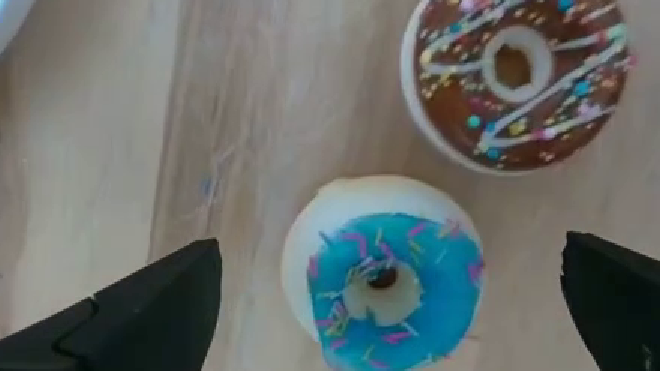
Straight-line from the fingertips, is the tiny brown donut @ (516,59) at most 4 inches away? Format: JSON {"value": true}
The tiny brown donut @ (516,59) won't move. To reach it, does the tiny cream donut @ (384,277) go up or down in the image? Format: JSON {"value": "up"}
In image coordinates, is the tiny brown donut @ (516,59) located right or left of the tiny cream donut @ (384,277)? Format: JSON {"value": "right"}
